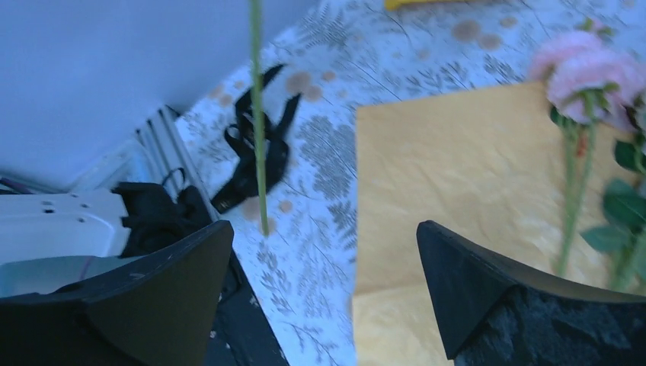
In which direction and by how much should the end effector translate sideways to align with the paper at column 461, row 152? Right: 6.7 inches.
how far is the paper at column 461, row 152 in front of gripper along the direction its pointing Approx. 8.6 inches.
